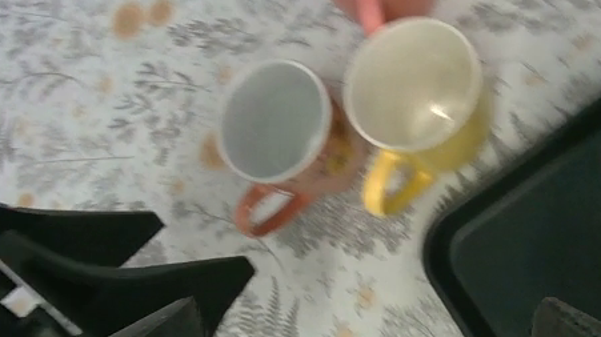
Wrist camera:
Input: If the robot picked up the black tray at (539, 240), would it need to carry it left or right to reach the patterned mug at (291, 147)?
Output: Left.
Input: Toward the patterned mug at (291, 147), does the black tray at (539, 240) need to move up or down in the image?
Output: Up.
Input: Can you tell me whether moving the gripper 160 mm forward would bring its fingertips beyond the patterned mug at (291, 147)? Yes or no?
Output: No.
